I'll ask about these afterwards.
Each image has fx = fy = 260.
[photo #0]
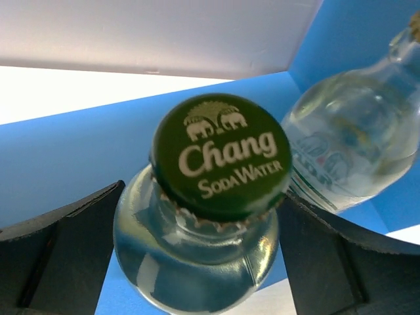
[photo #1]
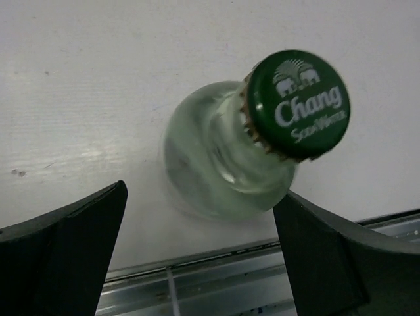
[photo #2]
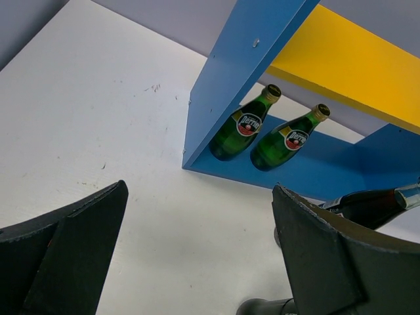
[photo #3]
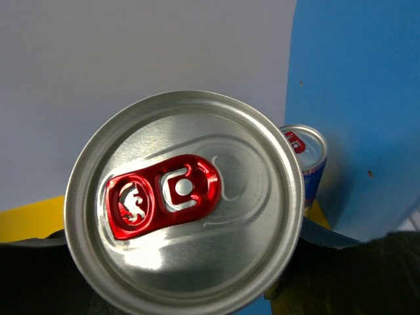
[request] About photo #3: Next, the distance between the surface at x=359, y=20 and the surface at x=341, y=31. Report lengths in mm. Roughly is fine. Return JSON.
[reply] {"answer_mm": 23}
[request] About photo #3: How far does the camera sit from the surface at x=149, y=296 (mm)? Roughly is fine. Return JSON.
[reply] {"answer_mm": 40}
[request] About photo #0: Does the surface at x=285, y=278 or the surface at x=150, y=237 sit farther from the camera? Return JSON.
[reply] {"answer": "surface at x=285, y=278"}
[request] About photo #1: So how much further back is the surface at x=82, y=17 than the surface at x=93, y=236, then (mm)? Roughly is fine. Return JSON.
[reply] {"answer_mm": 117}
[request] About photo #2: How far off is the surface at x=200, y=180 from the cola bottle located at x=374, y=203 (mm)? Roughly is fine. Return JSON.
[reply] {"answer_mm": 287}
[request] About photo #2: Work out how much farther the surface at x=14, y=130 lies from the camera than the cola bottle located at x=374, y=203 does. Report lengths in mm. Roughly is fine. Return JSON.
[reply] {"answer_mm": 60}
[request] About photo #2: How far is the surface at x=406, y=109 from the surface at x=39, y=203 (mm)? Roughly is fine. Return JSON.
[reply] {"answer_mm": 552}
